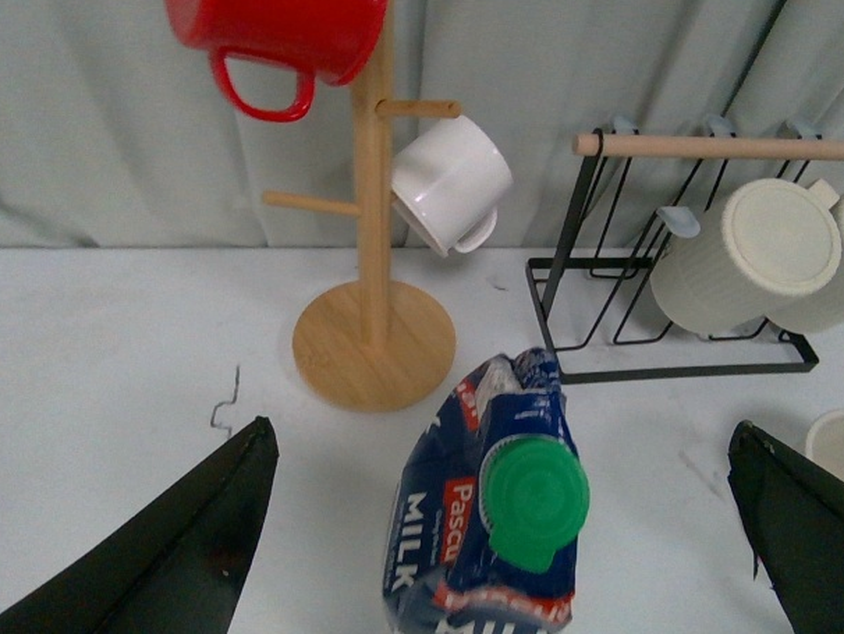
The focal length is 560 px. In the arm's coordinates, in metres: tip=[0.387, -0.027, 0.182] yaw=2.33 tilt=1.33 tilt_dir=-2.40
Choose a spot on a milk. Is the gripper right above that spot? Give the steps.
Milk: at (477, 524)
Spot straight below the gripper: (439, 598)
Error right in the image ~ 0.009 m
Error up in the image ~ 0.014 m
Image right, in the arm's axes = (cos(yaw), sin(yaw)) = (cos(2.33), sin(2.33)) = (-0.688, 0.725)
Image up, in the arm's axes = (-sin(yaw), cos(yaw)) = (-0.725, -0.688)
Move = error right * image right + error up * image up = 0.009 * (-0.688, 0.725) + 0.014 * (-0.725, -0.688) = (-0.016, -0.003) m
Target = tip + move = (0.387, -0.027) + (-0.016, -0.003) = (0.371, -0.030) m
Length of the move = sqrt((-0.016)**2 + (-0.003)**2) = 0.016 m
Lined up (within 0.02 m)? 0.016 < 0.02, so yes
